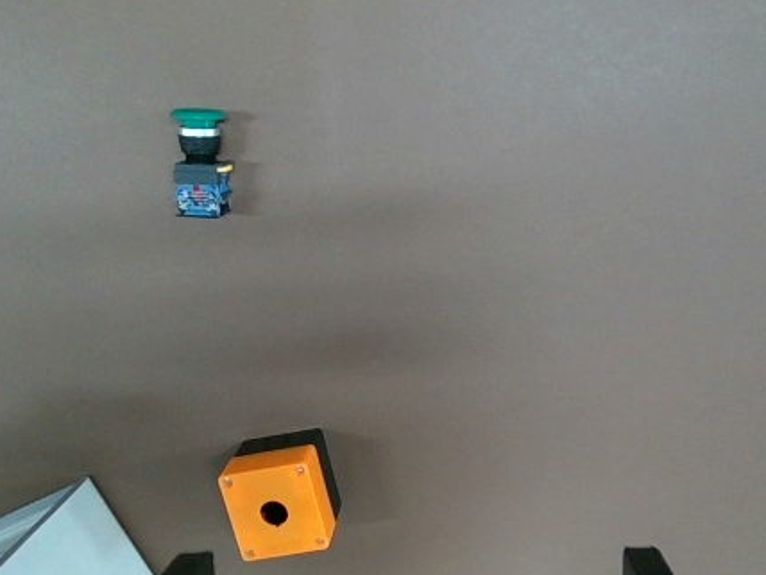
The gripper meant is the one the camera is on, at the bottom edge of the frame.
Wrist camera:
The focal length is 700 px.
<question>Work out how far left or right the orange box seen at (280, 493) is from the claw. Give it in millimeters. A rough figure will do. Positive means left.</question>
<answer>130</answer>
<question>Would a 800 mm advance of the TCP along its approach vector fall short of the orange box?</question>
<answer>No.</answer>
